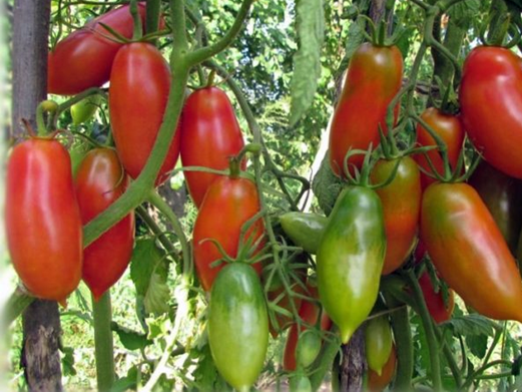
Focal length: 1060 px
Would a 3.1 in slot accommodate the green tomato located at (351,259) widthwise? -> yes
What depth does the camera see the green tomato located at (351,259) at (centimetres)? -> approximately 66.8 cm
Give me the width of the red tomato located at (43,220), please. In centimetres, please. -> approximately 4.6 cm
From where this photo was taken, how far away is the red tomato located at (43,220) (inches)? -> approximately 26.0 in
